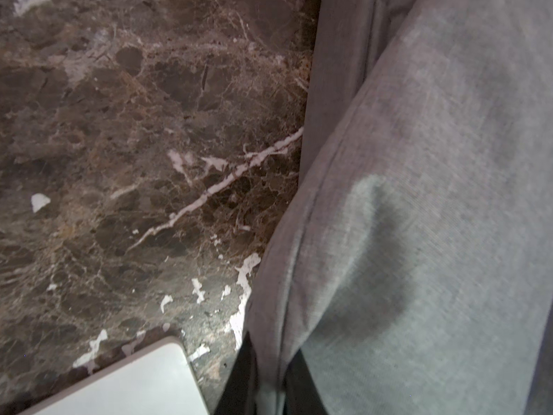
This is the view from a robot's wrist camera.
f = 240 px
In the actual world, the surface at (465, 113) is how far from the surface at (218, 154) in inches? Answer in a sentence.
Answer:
The real-world distance between the surface at (465, 113) and the surface at (218, 154) is approximately 5.9 in.
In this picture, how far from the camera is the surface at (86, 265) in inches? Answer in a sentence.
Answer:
The distance from the camera to the surface at (86, 265) is 6.1 in.
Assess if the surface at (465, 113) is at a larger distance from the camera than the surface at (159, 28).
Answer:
no
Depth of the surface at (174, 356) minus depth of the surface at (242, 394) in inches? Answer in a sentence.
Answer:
The camera's distance to the surface at (174, 356) is greater than its distance to the surface at (242, 394) by 4.3 in.
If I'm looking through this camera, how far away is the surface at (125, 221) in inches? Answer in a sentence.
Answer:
From the viewpoint of this photo, the surface at (125, 221) is 6.4 in away.
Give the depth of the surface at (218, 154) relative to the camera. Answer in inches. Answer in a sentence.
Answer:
The surface at (218, 154) appears at a camera distance of 7.3 in.
